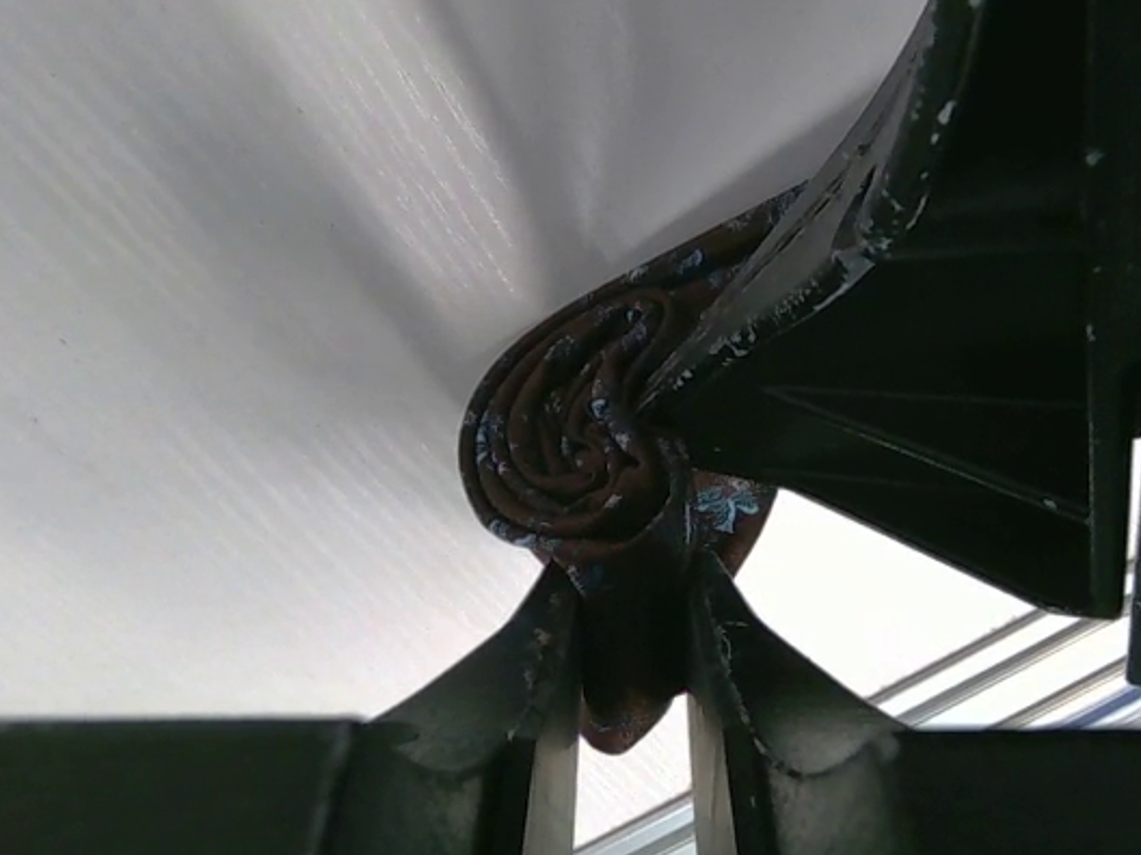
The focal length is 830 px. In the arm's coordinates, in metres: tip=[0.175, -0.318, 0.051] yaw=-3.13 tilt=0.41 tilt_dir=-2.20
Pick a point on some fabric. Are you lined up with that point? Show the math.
Fabric: pixel (575, 478)
Going straight down, the gripper lands at: (626, 566)
Offset right in the image ~ -0.009 m
Offset up in the image ~ 0.022 m
Image right, in the arm's axes = (cos(yaw), sin(yaw)) = (cos(-3.13), sin(-3.13)) = (-1.000, -0.012)
Image up, in the arm's axes = (-sin(yaw), cos(yaw)) = (0.012, -1.000)
Move = offset right * image right + offset up * image up = -0.009 * (-1.000, -0.012) + 0.022 * (0.012, -1.000) = (0.009, -0.022) m
Target = tip + move = (0.175, -0.318) + (0.009, -0.022) = (0.184, -0.340) m
Length of the move = sqrt(0.009**2 + (-0.022)**2) = 0.024 m
Lined up (within 0.02 m)? 0.024 >= 0.02, so no
